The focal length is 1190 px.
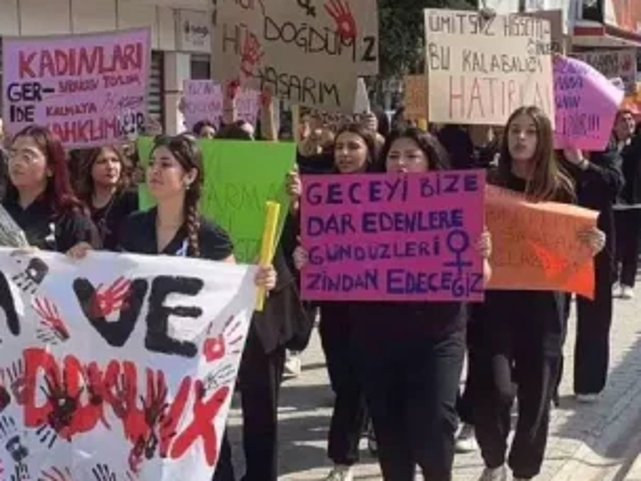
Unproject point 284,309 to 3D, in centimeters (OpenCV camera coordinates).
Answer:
(-16, 31, 529)

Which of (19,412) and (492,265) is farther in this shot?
(492,265)

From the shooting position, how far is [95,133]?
296 inches

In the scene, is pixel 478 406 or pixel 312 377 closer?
pixel 478 406

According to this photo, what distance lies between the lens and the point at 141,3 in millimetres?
19164

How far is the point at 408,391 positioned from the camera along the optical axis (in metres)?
5.10

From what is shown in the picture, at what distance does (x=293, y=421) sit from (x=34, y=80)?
2.81 m

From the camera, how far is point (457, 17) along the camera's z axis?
23.3ft

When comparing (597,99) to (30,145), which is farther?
(597,99)

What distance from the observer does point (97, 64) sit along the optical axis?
7.54 metres

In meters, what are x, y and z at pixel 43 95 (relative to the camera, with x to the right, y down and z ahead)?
(-1.83, -0.96, 7.74)

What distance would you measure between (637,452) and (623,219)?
5.53 metres

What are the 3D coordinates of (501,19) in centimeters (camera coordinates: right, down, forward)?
(104, -129, 721)

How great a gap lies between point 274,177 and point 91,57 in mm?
2645

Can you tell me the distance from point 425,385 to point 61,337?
1531 millimetres

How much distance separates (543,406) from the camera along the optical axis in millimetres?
5511

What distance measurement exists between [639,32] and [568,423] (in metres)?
39.1

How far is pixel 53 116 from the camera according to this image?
7738mm

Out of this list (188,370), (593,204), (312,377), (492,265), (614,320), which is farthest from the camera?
(614,320)

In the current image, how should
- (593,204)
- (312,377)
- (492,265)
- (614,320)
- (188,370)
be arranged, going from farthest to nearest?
(614,320) → (312,377) → (593,204) → (492,265) → (188,370)

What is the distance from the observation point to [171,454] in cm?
429

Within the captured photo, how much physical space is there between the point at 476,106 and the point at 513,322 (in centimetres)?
184

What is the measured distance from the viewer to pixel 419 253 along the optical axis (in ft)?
16.7
